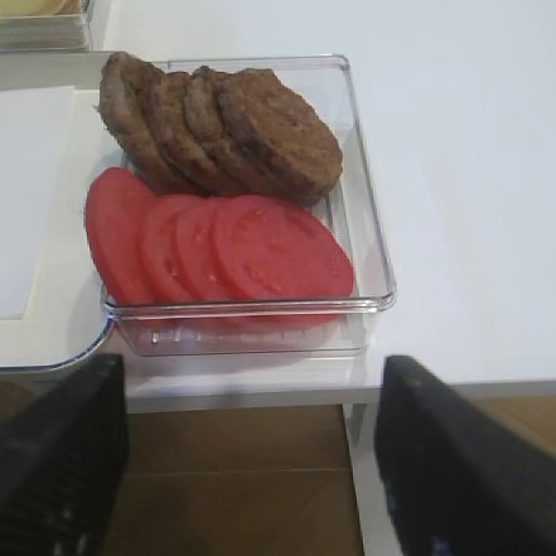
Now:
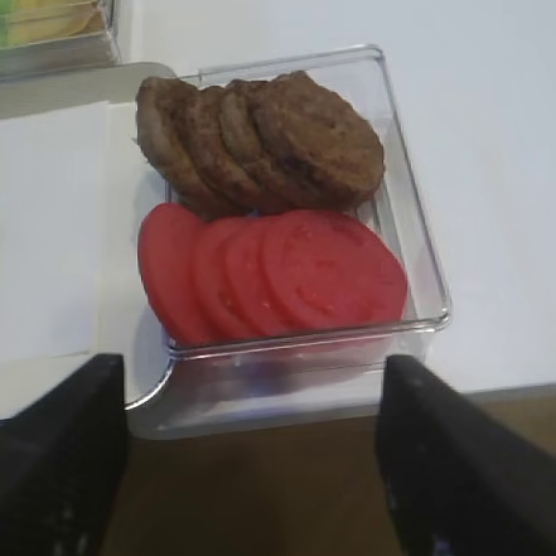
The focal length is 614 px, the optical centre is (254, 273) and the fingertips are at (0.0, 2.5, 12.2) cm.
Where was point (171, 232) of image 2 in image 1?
[123, 198]
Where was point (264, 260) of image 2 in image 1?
[214, 235]
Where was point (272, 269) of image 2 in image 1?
[222, 244]
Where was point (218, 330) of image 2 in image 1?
[161, 295]
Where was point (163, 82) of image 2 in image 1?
[131, 59]
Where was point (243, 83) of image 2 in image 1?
[211, 71]
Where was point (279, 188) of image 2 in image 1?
[236, 171]
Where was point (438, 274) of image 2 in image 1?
[386, 266]
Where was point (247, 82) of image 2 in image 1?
[215, 71]
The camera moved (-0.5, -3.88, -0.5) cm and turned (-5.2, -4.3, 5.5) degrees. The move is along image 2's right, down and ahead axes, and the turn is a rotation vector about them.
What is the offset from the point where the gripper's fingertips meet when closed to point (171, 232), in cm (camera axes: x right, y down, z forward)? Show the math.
In image 1: (123, 198)
Lens distortion: small
Corrected for the turn = (123, 198) rotated by (5.2, 4.3, -5.5) degrees = (160, 153)
Disparity in y = 153 - 232 = -79 px
Pixels from centre = 153 - 273 = -120 px
Depth = (focal length × move down - pixels from centre × move ahead) / disparity = (614 × (-3.88) - (-120) × (-0.5)) / (-79) = (-2382.32 - 60) / (-79) = -2442.32 / (-79) = 30.9 cm
Right of the camera = (x - centre x) × depth / focal length = (171 - 254) × 30.9 / 614 = -4.2 cm
Down from the camera = (y - centre y) × depth / focal length = (232 - 273) × 30.9 / 614 = -2.1 cm
Offset = (right, down, depth) - fingertips = (-4.2, -2.1, 30.9) - (0.0, 2.5, 12.2) = (-4.2, -4.6, 18.7) cm
Is that point where the fingertips would close? no
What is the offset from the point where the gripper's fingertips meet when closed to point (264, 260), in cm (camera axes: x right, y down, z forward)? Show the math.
In image 1: (214, 235)
Lens distortion: small
Corrected for the turn = (214, 235) rotated by (5.2, 4.3, -5.5) degrees = (254, 181)
Disparity in y = 181 - 260 = -79 px
Pixels from centre = 181 - 273 = -92 px
Depth = (focal length × move down - pixels from centre × move ahead) / disparity = (614 × (-3.88) - (-92) × (-0.5)) / (-79) = (-2382.32 - 46) / (-79) = -2428.32 / (-79) = 30.7 cm
Right of the camera = (x - centre x) × depth / focal length = (264 - 254) × 30.7 / 614 = 0.5 cm
Down from the camera = (y - centre y) × depth / focal length = (260 - 273) × 30.7 / 614 = -0.6 cm
Offset = (right, down, depth) - fingertips = (0.5, -0.6, 30.7) - (0.0, 2.5, 12.2) = (0.5, -3.1, 18.5) cm
Is that point where the fingertips would close? no
